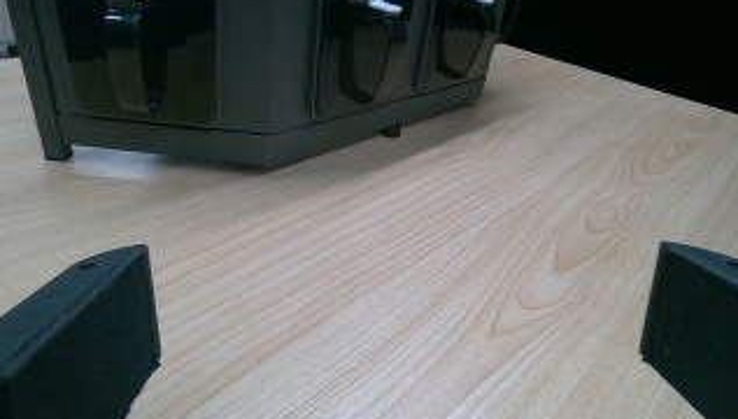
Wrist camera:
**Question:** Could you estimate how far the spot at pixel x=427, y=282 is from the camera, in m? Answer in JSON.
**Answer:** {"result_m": 0.262}

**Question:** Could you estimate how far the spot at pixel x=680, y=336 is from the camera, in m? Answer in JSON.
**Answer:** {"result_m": 0.092}

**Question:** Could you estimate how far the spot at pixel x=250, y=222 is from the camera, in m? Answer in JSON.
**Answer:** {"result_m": 0.286}

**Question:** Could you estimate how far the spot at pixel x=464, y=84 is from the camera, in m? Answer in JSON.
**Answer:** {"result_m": 0.487}

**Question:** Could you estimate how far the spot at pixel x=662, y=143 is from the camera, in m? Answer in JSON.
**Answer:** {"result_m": 0.512}

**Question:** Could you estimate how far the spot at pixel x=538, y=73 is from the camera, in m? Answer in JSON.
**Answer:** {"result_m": 0.703}

